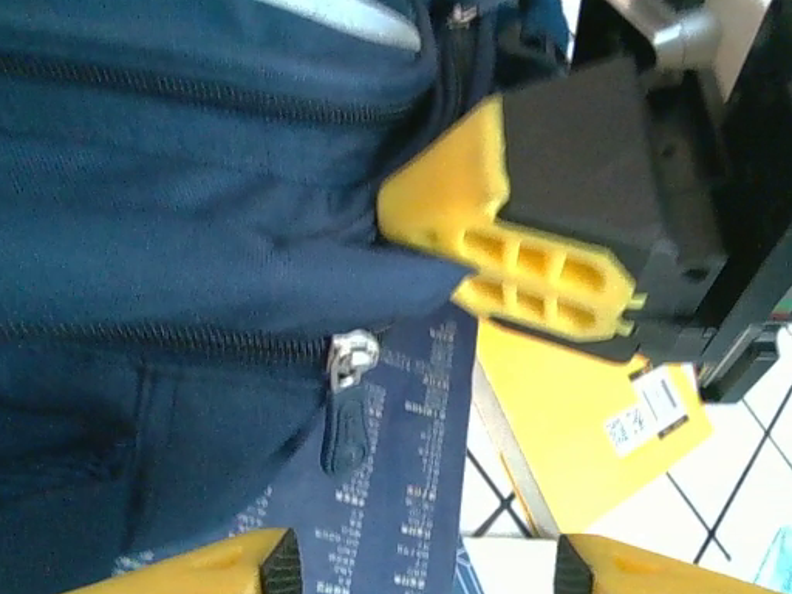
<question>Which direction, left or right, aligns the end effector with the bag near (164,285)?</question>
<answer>left</answer>
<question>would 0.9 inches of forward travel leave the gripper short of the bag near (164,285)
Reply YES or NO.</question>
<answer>YES.</answer>
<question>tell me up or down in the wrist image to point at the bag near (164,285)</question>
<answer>up</answer>
